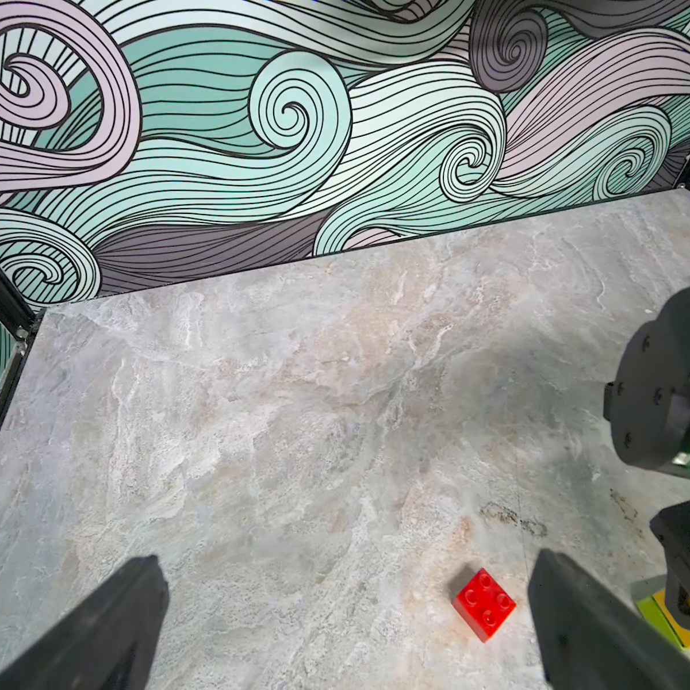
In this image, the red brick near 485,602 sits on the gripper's right.
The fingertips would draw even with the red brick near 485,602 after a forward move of 12 cm.
